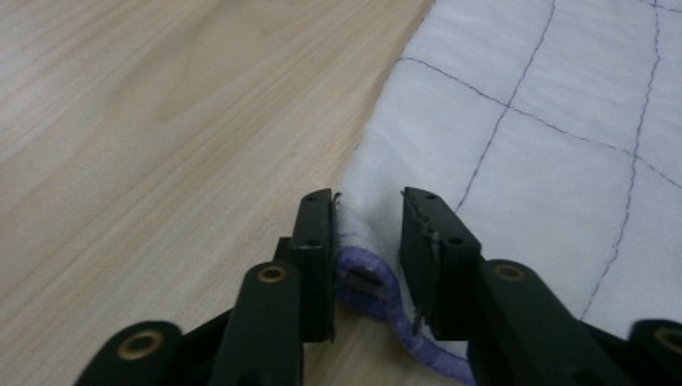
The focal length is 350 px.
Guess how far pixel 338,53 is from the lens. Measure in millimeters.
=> Approx. 144 mm
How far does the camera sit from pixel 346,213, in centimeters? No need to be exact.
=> Approx. 10 cm
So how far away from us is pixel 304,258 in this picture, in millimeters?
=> Approx. 69 mm
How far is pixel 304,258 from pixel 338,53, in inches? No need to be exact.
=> Approx. 4 in
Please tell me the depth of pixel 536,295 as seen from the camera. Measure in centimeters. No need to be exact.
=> Approx. 6 cm
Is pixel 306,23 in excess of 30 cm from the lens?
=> No
